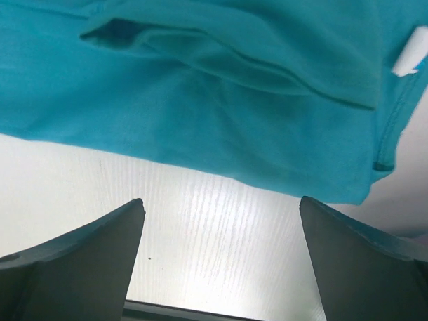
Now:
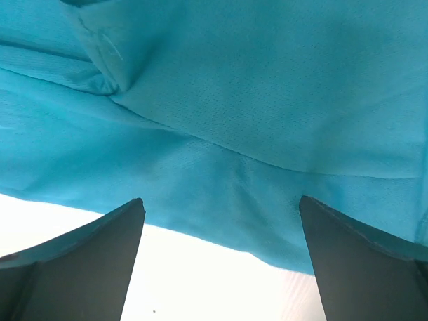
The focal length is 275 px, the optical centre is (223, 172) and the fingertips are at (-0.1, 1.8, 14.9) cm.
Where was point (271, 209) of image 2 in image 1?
[250, 131]
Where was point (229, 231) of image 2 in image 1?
[214, 155]
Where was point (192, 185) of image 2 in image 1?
[180, 113]
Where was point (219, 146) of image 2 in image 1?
[202, 71]
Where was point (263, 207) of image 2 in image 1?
[243, 130]
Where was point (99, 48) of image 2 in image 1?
out of view
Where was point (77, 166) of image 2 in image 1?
[75, 102]
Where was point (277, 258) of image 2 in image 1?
[260, 181]
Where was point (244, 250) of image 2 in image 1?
[230, 176]
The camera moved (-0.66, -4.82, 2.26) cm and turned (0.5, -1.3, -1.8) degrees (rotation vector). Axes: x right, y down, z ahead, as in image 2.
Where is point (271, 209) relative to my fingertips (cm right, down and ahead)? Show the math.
In image 1: (250, 131)
Lens distortion: small
With the camera's turn undone = (250, 131) rotated by (-0.5, 1.3, 1.8) degrees = (258, 134)
Disparity in y = 134 − 209 = -75 px
Pixels from centre = 134 − 172 = -38 px
Depth = (focal length × move down − pixels from centre × move ahead) ÷ disparity = (275 × (-4.82) − (-38) × 2.26) ÷ (-75) = (-1325.5 − (-85.88)) ÷ (-75) = -1239.62 ÷ (-75) = 16.5 cm
Right of the camera = (x − centre x) × depth ÷ focal length = (271 − 223) × 16.5 ÷ 275 = 2.9 cm
Down from the camera = (y − centre y) × depth ÷ focal length = (209 − 172) × 16.5 ÷ 275 = 2.2 cm
From the fingertips = (right, down, depth) − fingertips = (2.9, 2.2, 16.5) − (-0.1, 1.8, 14.9) = (3.0, 0.4, 1.6) cm
Between the fingers? maybe
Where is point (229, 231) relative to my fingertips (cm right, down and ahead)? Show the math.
In image 1: (214, 155)
Lens distortion: small
With the camera's turn undone = (214, 155) rotated by (-0.5, 1.3, 1.8) degrees = (221, 157)
Disparity in y = 157 − 231 = -74 px
Pixels from centre = 157 − 172 = -15 px
Depth = (focal length × move down − pixels from centre × move ahead) ÷ disparity = (275 × (-4.82) − (-15) × 2.26) ÷ (-74) = (-1325.5 − (-33.9)) ÷ (-74) = -1291.6 ÷ (-74) = 17.5 cm
Right of the camera = (x − centre x) × depth ÷ focal length = (229 − 223) × 17.5 ÷ 275 = 0.4 cm
Down from the camera = (y − centre y) × depth ÷ focal length = (231 − 172) × 17.5 ÷ 275 = 3.8 cm
From the fingertips = (right, down, depth) − fingertips = (0.4, 3.8, 17.5) − (-0.1, 1.8, 14.9) = (0.5, 2.0, 2.6) cm
Between the fingers? no
